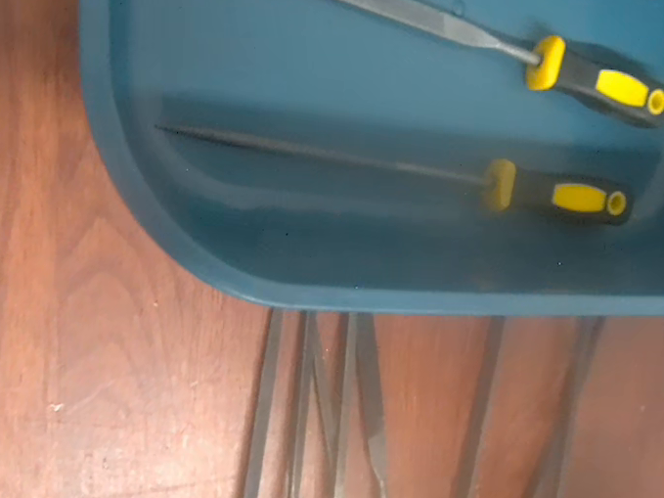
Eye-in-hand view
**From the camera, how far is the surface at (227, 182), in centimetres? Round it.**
20 centimetres

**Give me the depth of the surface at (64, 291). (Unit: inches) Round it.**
8 inches

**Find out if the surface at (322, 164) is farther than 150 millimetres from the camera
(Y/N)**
Y

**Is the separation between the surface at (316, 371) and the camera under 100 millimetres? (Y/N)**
N

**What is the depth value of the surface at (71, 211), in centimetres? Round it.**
19 centimetres

